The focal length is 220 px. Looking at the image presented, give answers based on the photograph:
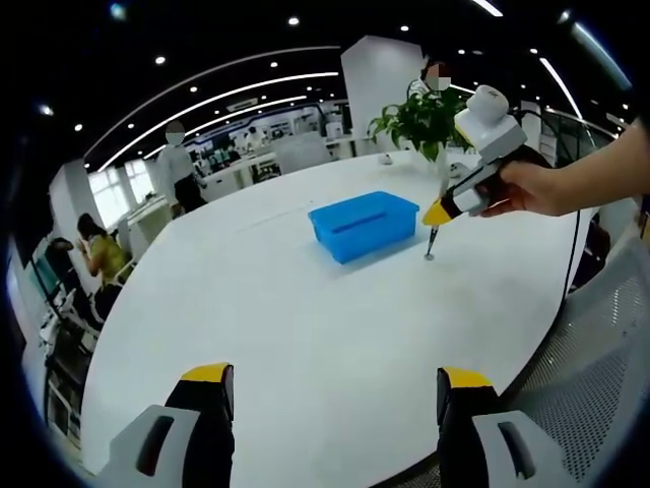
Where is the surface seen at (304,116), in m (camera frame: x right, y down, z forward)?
(-0.788, -3.591, 4.287)

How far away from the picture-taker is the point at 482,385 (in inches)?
2.88

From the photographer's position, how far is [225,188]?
2.233 metres

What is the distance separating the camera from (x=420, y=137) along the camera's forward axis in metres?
0.574

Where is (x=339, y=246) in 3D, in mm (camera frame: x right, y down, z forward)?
(5, -25, 309)

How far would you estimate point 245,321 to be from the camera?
26.6 cm

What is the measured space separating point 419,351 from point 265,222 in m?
0.476

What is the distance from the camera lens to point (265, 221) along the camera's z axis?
54.1cm

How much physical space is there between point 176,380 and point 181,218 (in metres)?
0.978

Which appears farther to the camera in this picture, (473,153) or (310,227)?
(473,153)

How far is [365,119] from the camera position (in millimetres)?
2801

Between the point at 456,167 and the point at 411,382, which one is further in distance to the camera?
the point at 456,167

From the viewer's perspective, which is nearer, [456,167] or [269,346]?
[269,346]

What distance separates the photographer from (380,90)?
225.4cm

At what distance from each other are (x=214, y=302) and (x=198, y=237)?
372 millimetres

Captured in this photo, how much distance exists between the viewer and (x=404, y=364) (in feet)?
0.613

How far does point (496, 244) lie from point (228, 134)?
557.3 centimetres

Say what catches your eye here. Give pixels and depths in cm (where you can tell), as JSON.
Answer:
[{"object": "tweezers", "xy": [432, 238]}, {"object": "container", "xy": [365, 223]}, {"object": "potted plant", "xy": [421, 116], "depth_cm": 50.4}]
